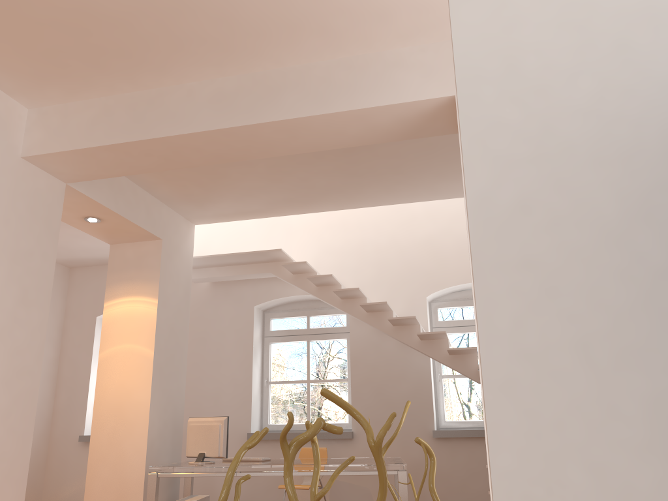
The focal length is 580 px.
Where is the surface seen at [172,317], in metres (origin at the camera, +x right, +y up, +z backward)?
(-1.74, -0.72, -6.22)

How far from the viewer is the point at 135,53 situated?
376 centimetres

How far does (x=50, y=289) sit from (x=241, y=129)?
199cm

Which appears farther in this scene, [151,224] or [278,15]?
[151,224]

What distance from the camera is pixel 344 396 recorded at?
9226 millimetres

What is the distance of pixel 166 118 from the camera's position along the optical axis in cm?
404

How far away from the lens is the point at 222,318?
308 inches

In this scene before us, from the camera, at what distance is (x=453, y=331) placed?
24.1 ft

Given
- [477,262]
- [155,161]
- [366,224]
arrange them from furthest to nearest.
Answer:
[366,224] > [155,161] > [477,262]

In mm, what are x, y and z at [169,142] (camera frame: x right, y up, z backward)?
(-1158, 762, -4083)

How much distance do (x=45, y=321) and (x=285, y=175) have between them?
8.06 feet

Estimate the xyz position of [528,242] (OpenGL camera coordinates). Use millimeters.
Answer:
(256, 11, -761)

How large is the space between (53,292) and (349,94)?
20.7 ft

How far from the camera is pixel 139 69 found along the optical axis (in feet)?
12.9

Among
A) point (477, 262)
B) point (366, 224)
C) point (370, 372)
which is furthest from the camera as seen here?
point (366, 224)

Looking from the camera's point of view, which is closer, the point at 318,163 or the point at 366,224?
the point at 318,163

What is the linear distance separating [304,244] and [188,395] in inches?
98.7

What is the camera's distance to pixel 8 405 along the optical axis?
397cm

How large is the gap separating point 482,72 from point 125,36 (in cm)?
331

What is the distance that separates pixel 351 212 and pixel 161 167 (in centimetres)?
368

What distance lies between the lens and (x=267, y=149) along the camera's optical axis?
421 cm

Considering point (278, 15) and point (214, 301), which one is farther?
point (214, 301)

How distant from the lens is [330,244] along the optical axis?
25.4 feet
